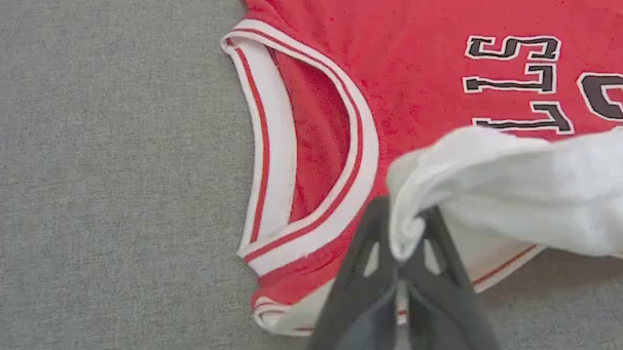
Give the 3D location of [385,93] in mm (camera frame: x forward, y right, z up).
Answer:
(299, 44, 49)

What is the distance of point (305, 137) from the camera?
0.282 metres

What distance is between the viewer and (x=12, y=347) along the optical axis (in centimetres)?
23.5

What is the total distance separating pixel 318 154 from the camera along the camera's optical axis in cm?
27.7

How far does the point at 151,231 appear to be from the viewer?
26.0cm

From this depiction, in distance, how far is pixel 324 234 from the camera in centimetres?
24.9

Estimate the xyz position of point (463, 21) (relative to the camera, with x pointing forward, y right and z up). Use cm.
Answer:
(33.8, 10.5, 10.8)

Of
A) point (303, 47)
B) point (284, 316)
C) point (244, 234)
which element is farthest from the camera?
point (303, 47)

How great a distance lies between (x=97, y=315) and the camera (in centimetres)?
24.1

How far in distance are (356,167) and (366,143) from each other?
19mm

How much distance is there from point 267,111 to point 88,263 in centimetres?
11.9

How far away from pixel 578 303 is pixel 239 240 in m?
0.176

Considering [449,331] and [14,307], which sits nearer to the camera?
[449,331]

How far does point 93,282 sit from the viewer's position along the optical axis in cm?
24.8

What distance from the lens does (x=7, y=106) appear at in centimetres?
30.0

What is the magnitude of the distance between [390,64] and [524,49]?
0.096m

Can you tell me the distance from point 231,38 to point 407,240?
0.258 meters

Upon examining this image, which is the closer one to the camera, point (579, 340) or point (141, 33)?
point (579, 340)

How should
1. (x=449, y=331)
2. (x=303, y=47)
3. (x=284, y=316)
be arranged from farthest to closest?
(x=303, y=47) > (x=284, y=316) > (x=449, y=331)

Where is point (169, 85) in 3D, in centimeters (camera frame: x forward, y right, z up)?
(30.5, -8.2, 5.2)

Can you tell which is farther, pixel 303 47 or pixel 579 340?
pixel 303 47

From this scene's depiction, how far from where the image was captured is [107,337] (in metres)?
0.237

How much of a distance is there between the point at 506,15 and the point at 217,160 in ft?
0.740
